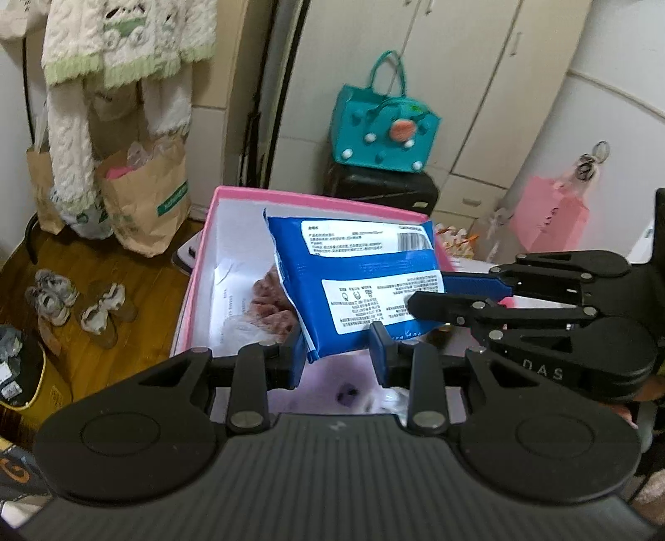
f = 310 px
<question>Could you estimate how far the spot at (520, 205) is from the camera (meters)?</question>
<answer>1.048 m</answer>
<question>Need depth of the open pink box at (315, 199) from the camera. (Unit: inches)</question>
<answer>10.7 in</answer>
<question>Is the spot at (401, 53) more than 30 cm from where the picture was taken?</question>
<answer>yep</answer>
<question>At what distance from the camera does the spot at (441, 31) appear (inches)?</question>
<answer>29.5 in</answer>
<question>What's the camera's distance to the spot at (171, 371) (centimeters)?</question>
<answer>8.0 cm</answer>
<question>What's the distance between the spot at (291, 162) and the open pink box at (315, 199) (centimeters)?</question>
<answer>81.9 cm</answer>
